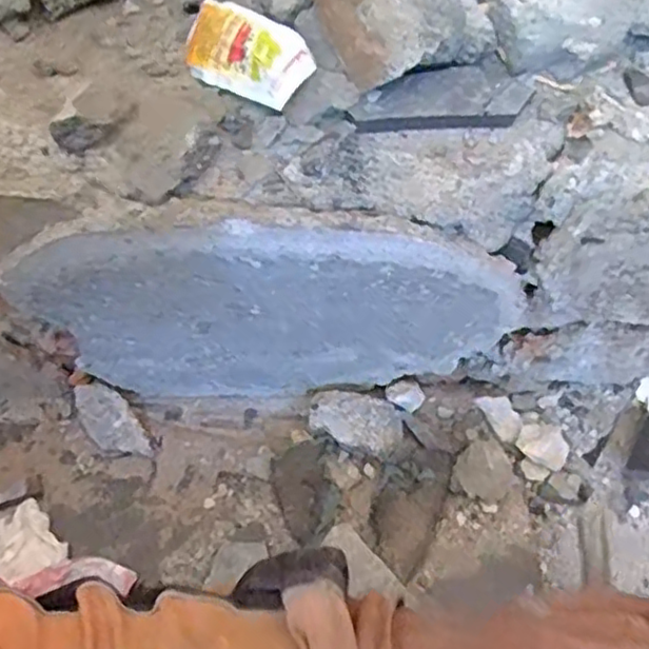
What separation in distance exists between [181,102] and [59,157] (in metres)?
0.061

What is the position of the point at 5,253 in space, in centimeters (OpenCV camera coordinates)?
(-14.9, -3.3, 33.3)

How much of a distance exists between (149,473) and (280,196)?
20.5cm

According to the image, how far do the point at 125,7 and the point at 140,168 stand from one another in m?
0.114

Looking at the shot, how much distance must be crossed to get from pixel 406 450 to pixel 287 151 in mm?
186

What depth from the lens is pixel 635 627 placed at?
282mm

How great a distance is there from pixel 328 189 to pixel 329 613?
7.15 inches

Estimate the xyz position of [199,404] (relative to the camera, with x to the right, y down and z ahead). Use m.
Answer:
(-0.079, 0.051, 0.445)

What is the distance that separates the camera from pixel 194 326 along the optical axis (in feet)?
1.224

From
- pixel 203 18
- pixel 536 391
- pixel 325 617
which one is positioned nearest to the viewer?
pixel 325 617

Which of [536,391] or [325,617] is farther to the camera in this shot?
[536,391]

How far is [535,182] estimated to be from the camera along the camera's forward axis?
12.60 inches

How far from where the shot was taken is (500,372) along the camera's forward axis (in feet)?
1.392

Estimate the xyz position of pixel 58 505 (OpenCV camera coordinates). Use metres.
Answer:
(-0.158, 0.107, 0.415)

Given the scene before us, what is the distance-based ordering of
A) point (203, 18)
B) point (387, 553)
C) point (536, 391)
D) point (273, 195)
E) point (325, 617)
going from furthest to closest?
point (536, 391), point (387, 553), point (203, 18), point (273, 195), point (325, 617)

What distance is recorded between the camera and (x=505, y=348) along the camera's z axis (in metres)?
0.415

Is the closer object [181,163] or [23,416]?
[181,163]

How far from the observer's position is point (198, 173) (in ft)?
1.021

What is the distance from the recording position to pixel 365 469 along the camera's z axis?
418 millimetres

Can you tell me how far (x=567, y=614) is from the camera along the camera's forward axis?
0.948 ft

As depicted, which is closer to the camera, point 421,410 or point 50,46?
point 50,46

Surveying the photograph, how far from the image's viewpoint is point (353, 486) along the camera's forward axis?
411 millimetres

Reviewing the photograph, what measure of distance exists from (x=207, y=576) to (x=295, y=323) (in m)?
0.150
